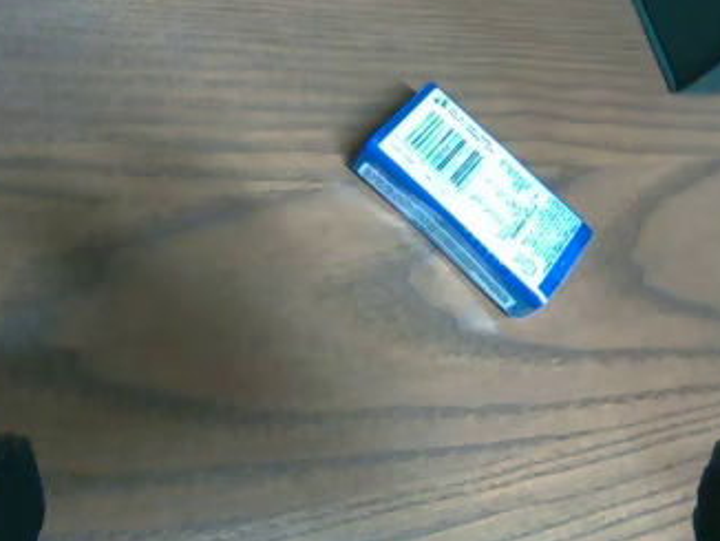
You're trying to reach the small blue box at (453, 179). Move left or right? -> right
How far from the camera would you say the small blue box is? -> roughly 0.230 m
